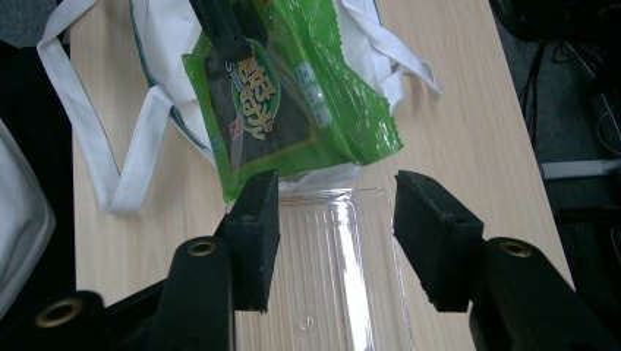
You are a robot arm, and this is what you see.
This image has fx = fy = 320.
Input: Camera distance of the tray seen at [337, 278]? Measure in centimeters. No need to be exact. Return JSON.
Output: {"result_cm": 36}
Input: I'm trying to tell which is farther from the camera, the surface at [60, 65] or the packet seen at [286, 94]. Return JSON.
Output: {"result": "surface at [60, 65]"}
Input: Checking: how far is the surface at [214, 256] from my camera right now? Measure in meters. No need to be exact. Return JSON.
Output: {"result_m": 0.07}
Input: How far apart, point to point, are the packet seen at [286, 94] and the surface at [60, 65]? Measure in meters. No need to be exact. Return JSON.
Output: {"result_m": 0.31}
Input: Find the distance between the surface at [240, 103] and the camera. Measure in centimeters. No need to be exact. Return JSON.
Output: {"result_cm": 19}
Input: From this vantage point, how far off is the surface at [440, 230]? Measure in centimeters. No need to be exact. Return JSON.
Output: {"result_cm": 7}
